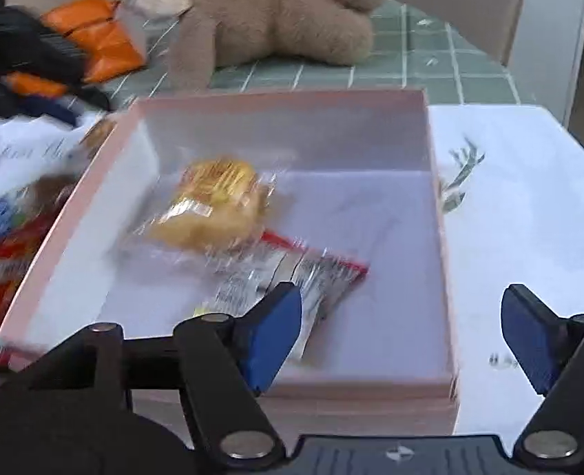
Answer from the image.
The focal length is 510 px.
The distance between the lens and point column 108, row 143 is 11.6 inches.
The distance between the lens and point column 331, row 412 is 6.9 inches.
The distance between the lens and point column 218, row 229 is 11.1 inches.
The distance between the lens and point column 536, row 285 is 10.1 inches.
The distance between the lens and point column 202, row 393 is 2.9 inches.
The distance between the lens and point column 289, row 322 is 4.7 inches.
